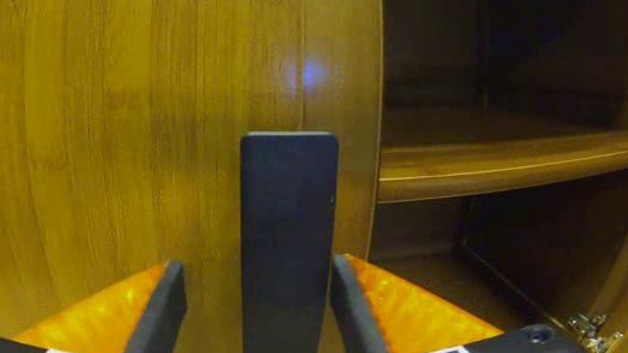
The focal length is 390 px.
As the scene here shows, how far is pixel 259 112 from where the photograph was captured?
0.495 ft

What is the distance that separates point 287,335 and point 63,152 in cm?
13.0

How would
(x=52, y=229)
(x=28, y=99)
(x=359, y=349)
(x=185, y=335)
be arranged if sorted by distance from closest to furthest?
(x=359, y=349), (x=28, y=99), (x=52, y=229), (x=185, y=335)

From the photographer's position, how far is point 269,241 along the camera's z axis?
13.2 centimetres

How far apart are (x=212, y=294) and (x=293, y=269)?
64 mm

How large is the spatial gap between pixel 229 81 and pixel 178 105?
0.077ft

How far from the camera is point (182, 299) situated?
14.8 centimetres

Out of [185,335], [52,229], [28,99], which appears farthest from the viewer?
[185,335]

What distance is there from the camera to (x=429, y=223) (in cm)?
61.5

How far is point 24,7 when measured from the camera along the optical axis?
11.6cm

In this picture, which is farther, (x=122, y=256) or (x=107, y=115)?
(x=122, y=256)

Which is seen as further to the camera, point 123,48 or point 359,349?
point 123,48

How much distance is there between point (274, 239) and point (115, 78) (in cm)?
9.5

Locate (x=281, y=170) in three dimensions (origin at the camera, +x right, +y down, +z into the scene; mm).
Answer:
(-10, -2, 124)

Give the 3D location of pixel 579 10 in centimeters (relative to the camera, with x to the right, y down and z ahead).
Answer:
(28.4, -16.6, 29.4)

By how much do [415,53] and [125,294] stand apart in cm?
47.9

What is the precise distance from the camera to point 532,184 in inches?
7.85

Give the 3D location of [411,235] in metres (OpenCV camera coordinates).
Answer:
(0.160, 0.115, 0.618)

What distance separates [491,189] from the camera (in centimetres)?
19.6

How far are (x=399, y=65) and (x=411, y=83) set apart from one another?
0.034 m

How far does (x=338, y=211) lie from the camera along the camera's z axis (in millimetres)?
167

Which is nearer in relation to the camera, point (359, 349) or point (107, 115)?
point (359, 349)

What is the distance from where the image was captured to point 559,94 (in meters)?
0.360
